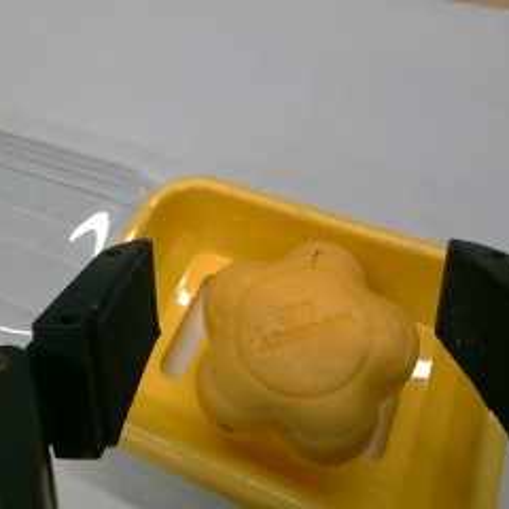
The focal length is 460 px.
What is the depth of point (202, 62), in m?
0.26
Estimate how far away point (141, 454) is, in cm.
12.4
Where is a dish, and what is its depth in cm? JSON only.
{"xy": [255, 208], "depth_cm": 16.3}
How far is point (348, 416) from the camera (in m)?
0.12
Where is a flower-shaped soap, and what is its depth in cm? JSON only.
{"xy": [304, 350], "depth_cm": 12.2}
